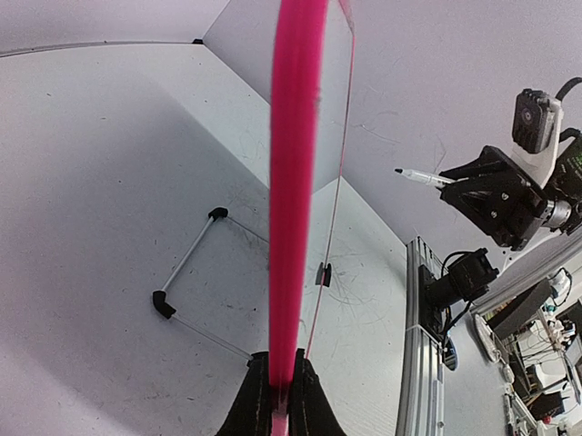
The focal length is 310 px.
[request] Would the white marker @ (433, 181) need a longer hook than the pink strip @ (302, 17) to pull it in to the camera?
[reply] yes
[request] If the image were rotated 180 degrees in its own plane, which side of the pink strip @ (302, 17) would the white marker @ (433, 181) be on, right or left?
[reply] left
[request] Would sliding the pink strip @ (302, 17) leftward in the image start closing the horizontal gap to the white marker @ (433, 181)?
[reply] no
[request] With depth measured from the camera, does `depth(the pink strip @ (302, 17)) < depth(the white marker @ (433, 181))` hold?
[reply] yes
